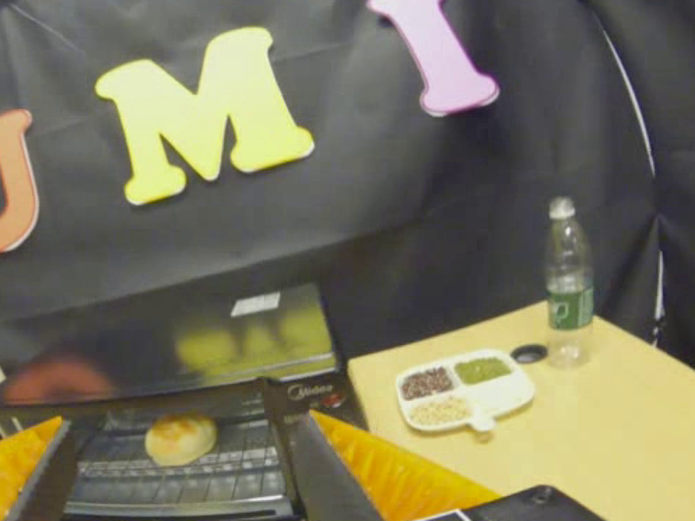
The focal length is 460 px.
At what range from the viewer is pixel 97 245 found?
745 millimetres

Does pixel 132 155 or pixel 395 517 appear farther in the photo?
pixel 132 155

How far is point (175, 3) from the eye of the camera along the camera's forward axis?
72.5 centimetres

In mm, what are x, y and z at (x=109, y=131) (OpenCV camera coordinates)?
(-429, -280, 725)

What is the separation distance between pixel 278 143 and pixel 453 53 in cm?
42.0

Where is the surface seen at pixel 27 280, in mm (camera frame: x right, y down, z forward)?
(-619, 49, 721)

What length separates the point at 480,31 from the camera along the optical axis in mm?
820

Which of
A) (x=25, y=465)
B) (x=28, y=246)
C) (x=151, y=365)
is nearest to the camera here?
(x=25, y=465)

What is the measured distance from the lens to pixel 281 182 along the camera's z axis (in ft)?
2.62

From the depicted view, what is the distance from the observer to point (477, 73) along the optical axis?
81.8 cm

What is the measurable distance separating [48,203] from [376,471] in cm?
85.1

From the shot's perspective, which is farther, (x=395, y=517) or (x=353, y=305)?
(x=353, y=305)

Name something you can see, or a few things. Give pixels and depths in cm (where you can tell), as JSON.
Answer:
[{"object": "water bottle", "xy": [567, 274]}, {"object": "bun", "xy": [178, 436], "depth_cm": 40.4}, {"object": "oven", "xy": [175, 372], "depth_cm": 33.5}]

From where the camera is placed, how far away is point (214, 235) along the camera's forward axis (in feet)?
2.58

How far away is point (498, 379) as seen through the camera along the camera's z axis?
0.54 metres

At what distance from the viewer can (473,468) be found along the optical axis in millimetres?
407

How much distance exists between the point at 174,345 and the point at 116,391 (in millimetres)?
99

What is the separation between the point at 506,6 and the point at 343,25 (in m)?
0.41
